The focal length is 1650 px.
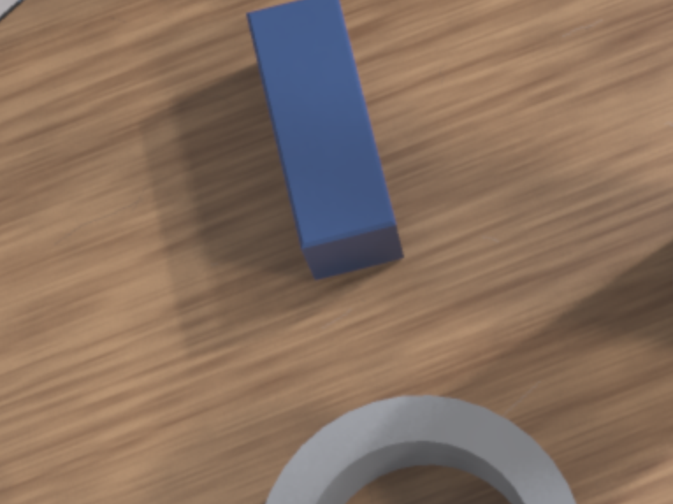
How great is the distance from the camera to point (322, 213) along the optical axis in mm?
566

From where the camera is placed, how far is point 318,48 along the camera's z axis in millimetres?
584

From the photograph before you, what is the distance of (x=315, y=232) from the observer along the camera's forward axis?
565 mm

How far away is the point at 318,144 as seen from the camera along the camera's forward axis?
0.574m

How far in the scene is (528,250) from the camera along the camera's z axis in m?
0.600

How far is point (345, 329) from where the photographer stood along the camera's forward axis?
598mm

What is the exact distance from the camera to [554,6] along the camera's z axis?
62.6cm
